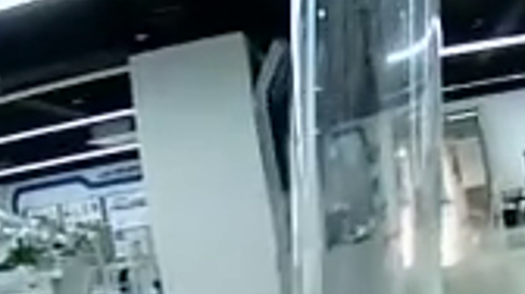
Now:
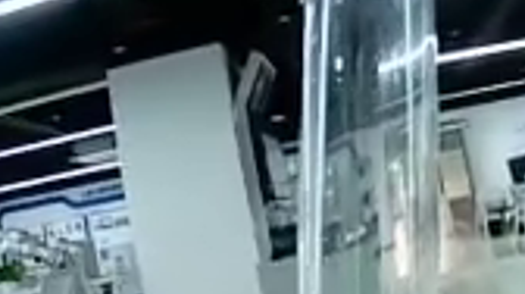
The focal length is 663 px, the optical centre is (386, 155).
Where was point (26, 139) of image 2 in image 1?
[46, 121]
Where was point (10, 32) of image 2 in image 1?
[33, 19]
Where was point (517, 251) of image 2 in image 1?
out of view
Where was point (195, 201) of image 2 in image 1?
[213, 188]
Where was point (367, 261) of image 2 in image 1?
moved
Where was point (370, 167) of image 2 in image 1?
moved
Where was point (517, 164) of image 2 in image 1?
out of view
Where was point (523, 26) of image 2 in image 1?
out of view
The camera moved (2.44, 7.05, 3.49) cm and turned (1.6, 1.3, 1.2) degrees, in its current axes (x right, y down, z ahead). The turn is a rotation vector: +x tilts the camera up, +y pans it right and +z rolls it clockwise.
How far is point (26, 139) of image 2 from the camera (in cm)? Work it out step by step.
Same point in image 1: (46, 121)
Lens distortion: too large to triangulate
Depth by eye ≈ 559.4 cm
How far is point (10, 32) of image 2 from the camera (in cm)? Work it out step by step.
Same point in image 1: (33, 19)
Lens distortion: too large to triangulate
Depth by eye ≈ 413.6 cm
